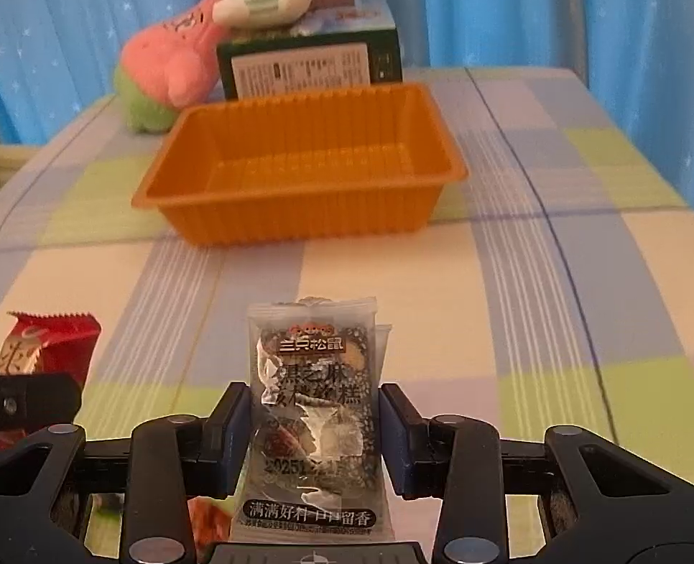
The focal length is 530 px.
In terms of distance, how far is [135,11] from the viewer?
0.93 metres

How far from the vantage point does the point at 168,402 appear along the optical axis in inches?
14.00

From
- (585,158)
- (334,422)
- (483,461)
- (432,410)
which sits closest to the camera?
(483,461)

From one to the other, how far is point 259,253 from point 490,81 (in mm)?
467

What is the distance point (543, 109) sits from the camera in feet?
2.11

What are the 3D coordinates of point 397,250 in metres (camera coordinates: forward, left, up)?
(0.457, -0.043, 0.027)

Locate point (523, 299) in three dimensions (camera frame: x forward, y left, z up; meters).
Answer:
(0.400, -0.136, -0.014)

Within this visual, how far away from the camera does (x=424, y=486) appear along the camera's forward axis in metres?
0.09

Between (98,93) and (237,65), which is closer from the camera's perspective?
(237,65)

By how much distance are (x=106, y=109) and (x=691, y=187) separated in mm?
1027

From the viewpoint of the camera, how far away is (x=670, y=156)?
82.1 cm

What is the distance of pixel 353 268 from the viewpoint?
44.5 cm

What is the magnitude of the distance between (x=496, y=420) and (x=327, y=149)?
0.37 meters

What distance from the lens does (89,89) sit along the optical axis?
1160 mm

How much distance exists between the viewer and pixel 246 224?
452 mm

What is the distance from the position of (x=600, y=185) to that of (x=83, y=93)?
1.21 meters

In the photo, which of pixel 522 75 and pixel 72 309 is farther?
pixel 522 75
